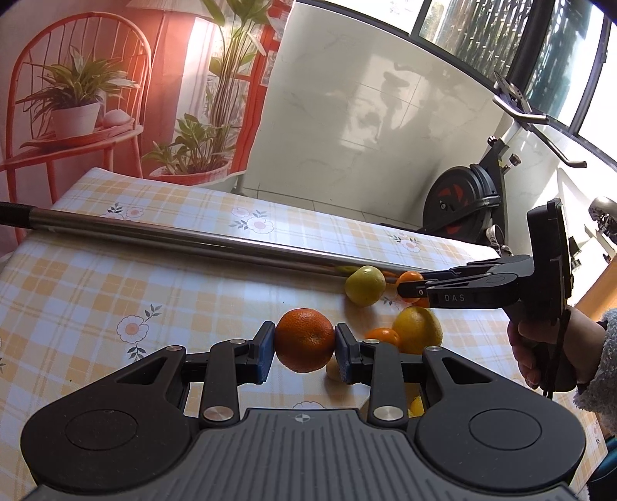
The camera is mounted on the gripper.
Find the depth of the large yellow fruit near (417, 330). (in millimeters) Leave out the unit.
274

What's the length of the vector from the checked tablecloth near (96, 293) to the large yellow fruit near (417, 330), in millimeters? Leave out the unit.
331

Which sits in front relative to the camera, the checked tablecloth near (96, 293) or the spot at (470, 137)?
checked tablecloth near (96, 293)

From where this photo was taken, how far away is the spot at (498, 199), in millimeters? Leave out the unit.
999

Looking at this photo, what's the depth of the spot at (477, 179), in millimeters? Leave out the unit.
1112

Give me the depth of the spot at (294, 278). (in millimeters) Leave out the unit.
344

